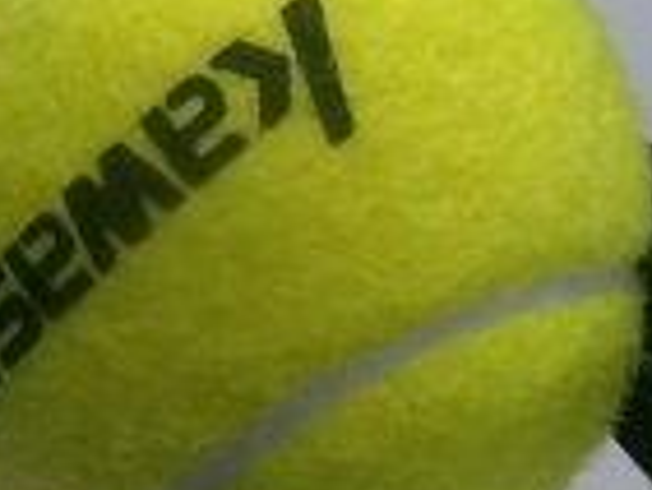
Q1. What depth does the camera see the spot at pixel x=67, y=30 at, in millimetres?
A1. 76 mm

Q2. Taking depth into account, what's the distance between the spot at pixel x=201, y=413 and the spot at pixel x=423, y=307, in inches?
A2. 0.7 in

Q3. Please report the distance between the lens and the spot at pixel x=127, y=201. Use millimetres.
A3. 74 mm

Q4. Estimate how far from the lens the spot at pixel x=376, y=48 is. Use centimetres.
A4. 7.5 cm

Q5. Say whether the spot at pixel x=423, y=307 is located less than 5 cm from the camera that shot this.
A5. nope

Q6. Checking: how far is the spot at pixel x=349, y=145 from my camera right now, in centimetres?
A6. 7.4 cm

